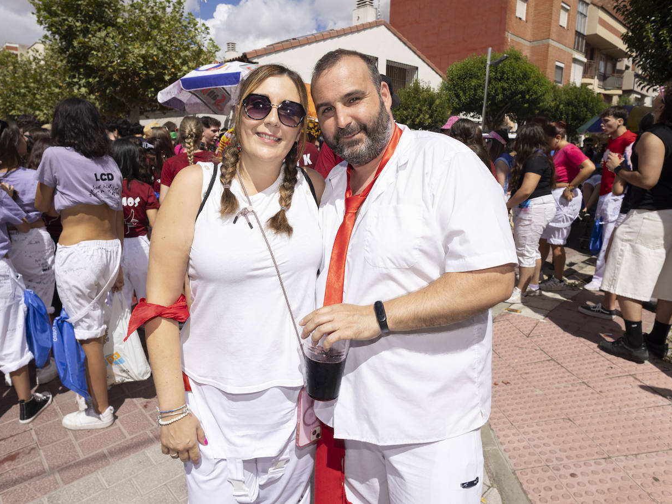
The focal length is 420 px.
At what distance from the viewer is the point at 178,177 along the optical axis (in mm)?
1541

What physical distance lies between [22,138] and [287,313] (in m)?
3.58

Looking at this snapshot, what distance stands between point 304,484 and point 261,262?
3.27 ft

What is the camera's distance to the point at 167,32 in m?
16.3

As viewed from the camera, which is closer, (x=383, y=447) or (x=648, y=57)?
(x=383, y=447)

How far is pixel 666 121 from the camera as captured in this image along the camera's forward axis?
354 cm

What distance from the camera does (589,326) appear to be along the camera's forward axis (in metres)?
4.66

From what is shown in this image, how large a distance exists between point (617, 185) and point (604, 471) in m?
3.85

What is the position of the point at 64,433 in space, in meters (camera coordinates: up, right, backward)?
(-1.34, -2.01, -3.09)

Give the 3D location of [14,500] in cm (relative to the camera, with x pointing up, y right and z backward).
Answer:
(-147, -190, -246)

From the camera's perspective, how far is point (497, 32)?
2714 centimetres

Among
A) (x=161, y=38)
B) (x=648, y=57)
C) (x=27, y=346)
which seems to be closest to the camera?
(x=27, y=346)

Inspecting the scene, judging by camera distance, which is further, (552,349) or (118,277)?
(552,349)

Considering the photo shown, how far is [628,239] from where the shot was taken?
3.83 meters

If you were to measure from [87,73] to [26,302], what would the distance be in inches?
663

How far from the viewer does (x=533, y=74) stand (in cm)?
2438

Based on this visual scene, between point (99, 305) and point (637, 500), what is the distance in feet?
11.8

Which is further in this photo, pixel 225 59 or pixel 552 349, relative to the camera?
pixel 225 59

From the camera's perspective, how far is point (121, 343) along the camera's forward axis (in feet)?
10.6

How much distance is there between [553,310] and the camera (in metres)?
5.16

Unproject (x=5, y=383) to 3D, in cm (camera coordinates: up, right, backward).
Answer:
(-120, -301, -379)

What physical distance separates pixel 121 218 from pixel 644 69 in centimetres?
950

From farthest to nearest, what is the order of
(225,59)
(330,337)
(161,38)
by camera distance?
(225,59) > (161,38) > (330,337)
